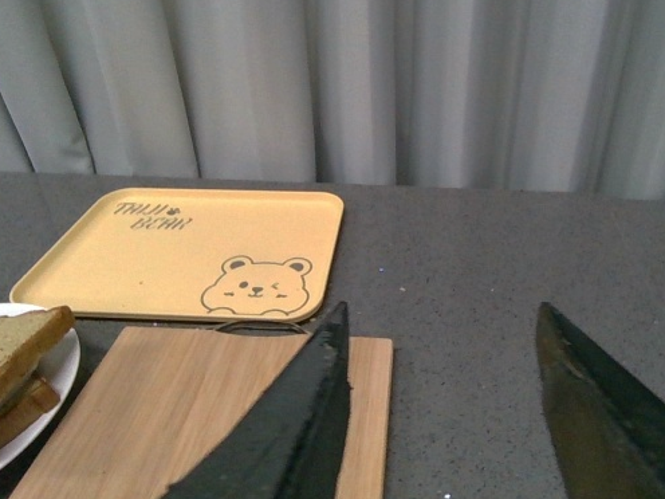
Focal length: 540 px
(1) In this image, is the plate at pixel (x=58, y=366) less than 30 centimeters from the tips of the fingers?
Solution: no
